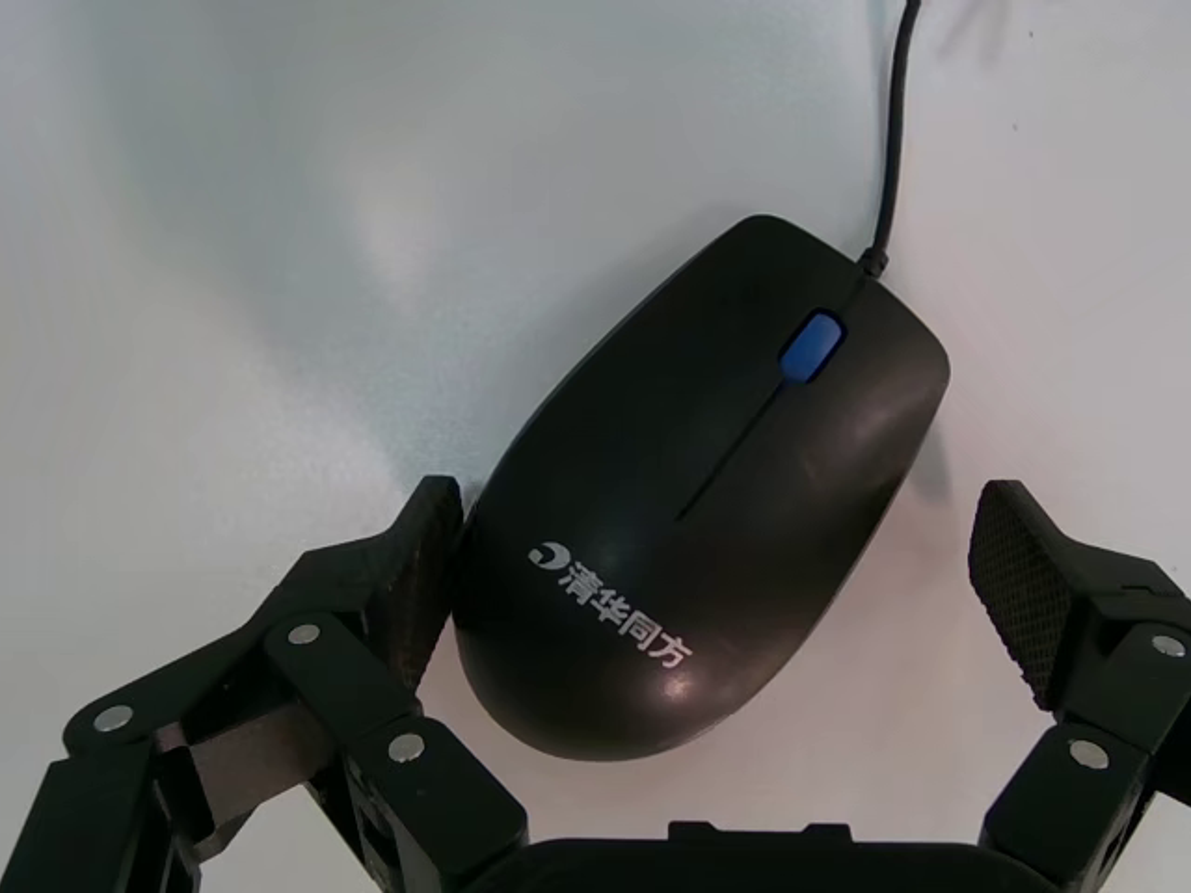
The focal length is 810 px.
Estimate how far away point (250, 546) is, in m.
0.15
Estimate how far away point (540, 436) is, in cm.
13.8
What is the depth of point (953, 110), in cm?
16.9
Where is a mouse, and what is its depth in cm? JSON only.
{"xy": [700, 473], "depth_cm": 13.2}
